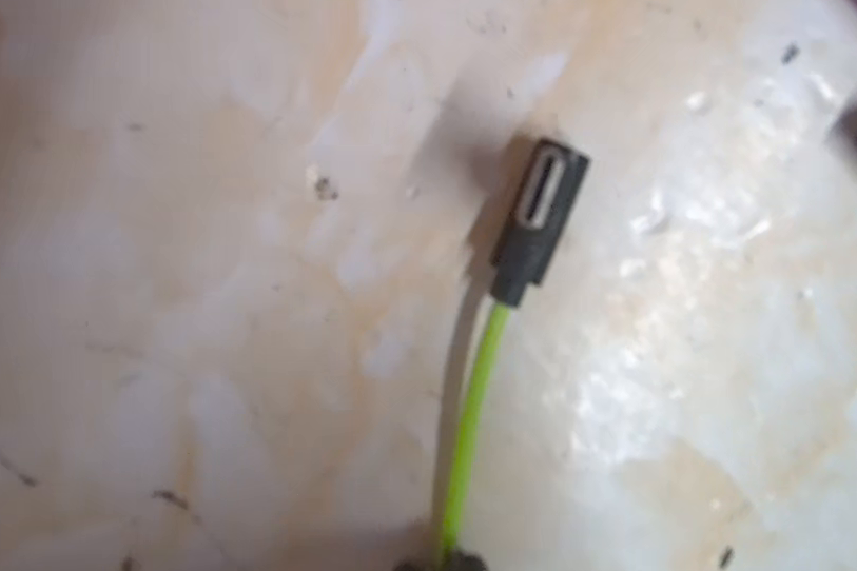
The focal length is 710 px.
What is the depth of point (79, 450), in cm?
9.3
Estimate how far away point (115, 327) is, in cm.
9.1
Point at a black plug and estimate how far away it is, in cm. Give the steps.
Pixel: (560, 165)
Edges: (503, 302), (567, 145)
Apparent span = √((567 - 503)² + (302 - 145)²) = 170 px
True span ≈ 2.0 cm
Depth = focal length · true span / apparent span = 710 · 2.0 / 170 = 8.4 cm
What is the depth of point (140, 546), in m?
0.095
